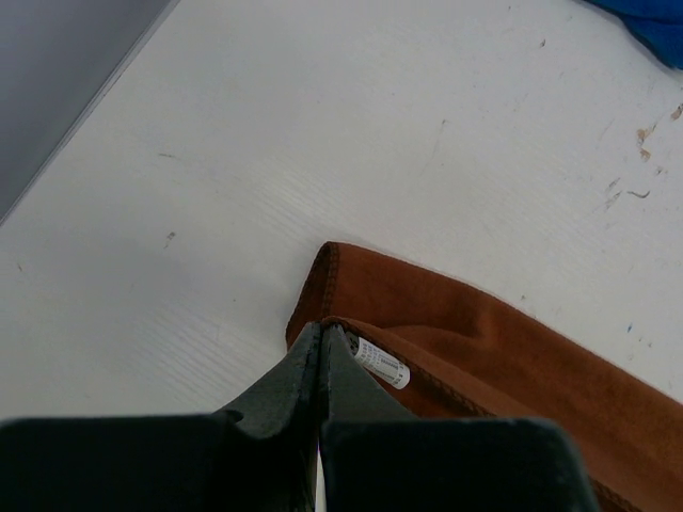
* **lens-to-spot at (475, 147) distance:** 27cm
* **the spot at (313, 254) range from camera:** 25cm
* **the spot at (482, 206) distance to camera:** 27cm
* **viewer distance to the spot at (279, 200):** 25cm
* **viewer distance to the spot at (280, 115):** 26cm
